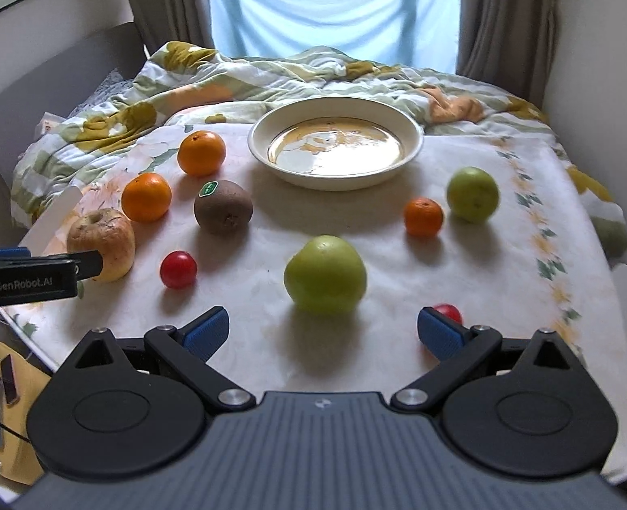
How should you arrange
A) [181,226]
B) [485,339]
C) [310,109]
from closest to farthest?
[485,339]
[181,226]
[310,109]

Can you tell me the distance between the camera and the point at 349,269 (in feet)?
0.623

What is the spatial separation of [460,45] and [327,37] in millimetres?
673

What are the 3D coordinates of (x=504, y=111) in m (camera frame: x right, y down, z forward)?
(0.658, -0.488, 0.800)

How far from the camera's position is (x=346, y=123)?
0.379 meters

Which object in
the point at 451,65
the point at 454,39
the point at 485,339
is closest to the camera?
the point at 485,339

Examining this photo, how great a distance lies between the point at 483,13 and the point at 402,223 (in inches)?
52.09

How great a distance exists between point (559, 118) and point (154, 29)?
6.634 ft

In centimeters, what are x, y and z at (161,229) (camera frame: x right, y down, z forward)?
(-15.8, -2.5, 28.4)

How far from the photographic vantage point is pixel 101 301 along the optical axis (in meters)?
0.230

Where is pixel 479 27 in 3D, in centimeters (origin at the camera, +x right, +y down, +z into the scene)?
(74.1, -100.9, 90.3)

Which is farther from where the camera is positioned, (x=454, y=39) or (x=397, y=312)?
(x=454, y=39)

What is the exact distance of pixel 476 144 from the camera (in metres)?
0.366

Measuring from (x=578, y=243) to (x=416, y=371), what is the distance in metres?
0.233

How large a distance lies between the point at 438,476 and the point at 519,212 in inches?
12.48

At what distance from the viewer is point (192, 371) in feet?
0.220

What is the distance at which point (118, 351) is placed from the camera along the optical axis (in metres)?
0.069

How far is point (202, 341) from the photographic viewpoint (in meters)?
0.104

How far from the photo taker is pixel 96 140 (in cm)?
77.9

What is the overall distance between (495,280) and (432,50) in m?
1.491

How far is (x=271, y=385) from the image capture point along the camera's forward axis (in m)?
0.184

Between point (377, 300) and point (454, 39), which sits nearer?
point (377, 300)

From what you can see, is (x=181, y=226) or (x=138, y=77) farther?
(x=138, y=77)
